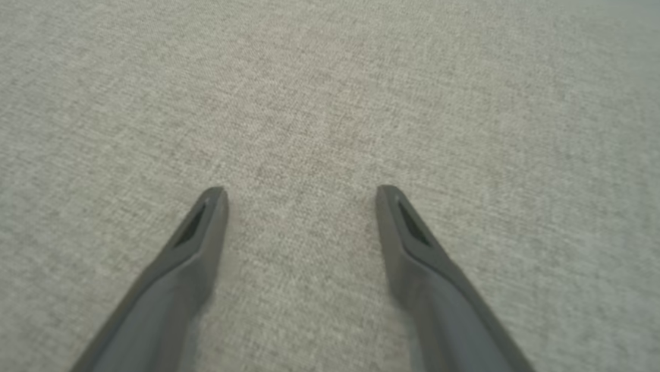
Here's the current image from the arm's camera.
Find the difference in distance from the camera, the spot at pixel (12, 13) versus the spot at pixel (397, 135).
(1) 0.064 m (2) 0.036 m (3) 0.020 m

(3)

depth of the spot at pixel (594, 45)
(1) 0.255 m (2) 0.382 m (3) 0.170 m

(3)

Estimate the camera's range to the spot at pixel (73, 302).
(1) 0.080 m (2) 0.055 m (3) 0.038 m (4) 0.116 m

(1)

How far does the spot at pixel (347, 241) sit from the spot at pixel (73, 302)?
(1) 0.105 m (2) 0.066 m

(2)

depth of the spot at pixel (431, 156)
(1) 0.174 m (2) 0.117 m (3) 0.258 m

(2)

